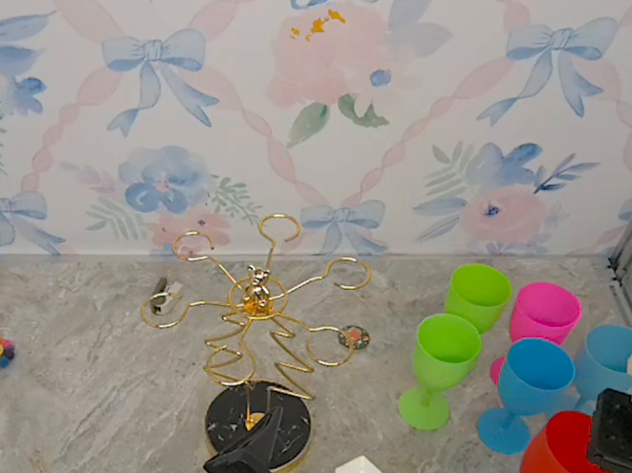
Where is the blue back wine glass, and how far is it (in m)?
(538, 379), 0.886 m
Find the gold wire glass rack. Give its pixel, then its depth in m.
(271, 364), 0.869 m
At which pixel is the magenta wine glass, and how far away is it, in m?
(540, 309), 1.002 m
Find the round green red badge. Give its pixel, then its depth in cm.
(356, 339), 112.2 cm
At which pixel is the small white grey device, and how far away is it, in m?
(164, 289), 1.167 m
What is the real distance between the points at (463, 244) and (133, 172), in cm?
59.2
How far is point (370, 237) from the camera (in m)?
1.244
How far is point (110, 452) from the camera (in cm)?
100.0
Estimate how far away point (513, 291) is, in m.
0.973
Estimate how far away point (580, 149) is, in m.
1.100
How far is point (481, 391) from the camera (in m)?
1.069
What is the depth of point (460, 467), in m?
0.988
